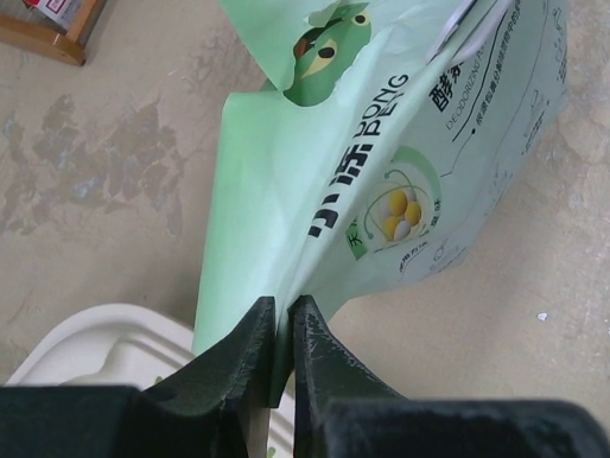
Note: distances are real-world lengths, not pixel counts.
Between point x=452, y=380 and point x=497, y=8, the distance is 23.3 cm.
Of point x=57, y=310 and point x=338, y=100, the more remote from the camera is point x=57, y=310.
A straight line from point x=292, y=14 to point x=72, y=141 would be 24.0 cm long.
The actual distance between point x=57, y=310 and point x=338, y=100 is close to 31.2 cm.
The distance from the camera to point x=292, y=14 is 26.2 cm.
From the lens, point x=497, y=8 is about 16.9 cm away.
